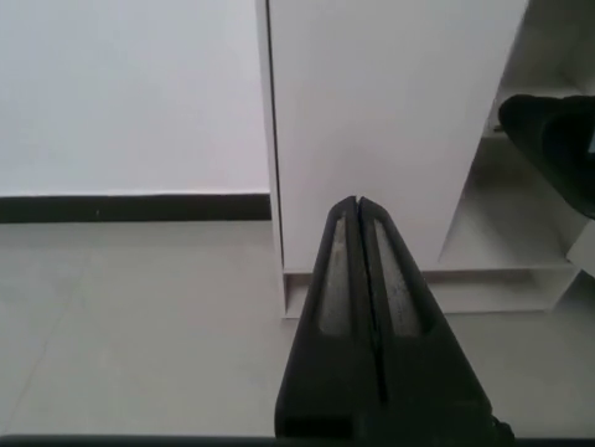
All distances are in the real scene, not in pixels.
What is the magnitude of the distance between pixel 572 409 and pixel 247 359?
0.441m

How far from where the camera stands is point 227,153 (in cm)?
63.6

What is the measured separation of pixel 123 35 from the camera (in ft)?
1.721

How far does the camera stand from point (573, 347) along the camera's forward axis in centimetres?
56.2

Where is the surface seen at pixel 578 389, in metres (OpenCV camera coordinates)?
(0.387, 0.229, 0.517)

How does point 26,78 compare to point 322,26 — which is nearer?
point 322,26

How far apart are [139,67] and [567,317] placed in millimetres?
729

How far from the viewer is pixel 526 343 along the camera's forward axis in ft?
1.862

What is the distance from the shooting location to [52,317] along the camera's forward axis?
59.7 centimetres

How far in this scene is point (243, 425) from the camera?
49.2 cm

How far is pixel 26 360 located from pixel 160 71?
43.0 cm

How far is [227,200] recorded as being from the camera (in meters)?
0.687

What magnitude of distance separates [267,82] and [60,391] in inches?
18.62

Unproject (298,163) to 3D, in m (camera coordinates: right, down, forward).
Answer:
(0.001, -0.059, 0.393)

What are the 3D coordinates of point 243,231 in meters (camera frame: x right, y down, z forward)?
(-0.092, 0.014, 0.695)

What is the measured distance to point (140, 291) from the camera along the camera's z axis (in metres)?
0.624

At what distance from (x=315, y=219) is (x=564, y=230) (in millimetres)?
369

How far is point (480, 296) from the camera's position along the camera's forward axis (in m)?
0.609

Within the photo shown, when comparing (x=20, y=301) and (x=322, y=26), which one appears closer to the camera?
(x=322, y=26)

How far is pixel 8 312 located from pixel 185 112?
39.1cm

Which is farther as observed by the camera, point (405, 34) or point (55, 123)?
point (55, 123)
